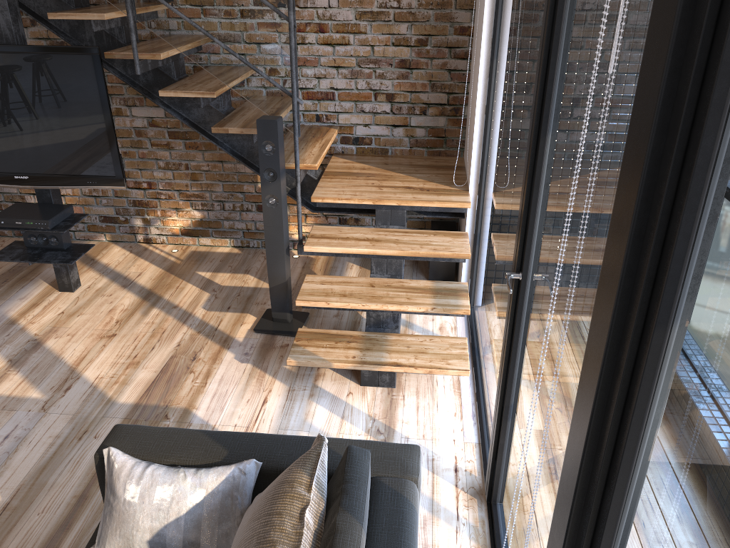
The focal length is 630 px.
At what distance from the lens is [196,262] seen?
14.7 feet

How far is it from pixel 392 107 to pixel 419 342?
5.62 ft

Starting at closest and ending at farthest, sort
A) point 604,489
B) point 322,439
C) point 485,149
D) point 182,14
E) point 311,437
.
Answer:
point 604,489 → point 322,439 → point 311,437 → point 182,14 → point 485,149

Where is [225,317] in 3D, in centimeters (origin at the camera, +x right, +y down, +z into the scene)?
(-84, 20, 379)

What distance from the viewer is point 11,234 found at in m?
4.84

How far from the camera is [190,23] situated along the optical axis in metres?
3.07

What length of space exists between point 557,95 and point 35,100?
285 centimetres

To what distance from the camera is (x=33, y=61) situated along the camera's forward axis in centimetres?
325

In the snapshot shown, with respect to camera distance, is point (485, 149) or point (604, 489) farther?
point (485, 149)

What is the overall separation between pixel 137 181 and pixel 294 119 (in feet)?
6.07

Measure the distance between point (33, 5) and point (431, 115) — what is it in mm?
2438

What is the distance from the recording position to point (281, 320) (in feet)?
12.1

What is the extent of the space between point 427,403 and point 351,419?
1.27ft

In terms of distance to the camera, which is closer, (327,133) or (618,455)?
(618,455)

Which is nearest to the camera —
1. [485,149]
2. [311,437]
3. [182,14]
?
[311,437]

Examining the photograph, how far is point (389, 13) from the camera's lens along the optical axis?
152 inches

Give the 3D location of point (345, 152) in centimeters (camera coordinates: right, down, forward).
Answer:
(-13, -89, 430)

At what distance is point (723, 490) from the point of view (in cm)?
70

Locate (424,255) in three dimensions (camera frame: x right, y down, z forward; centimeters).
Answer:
(31, -15, 331)

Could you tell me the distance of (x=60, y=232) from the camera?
3.75 metres

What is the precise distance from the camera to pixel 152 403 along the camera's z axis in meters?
3.05

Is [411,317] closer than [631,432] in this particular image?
No

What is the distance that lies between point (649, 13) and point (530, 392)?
1.15 meters
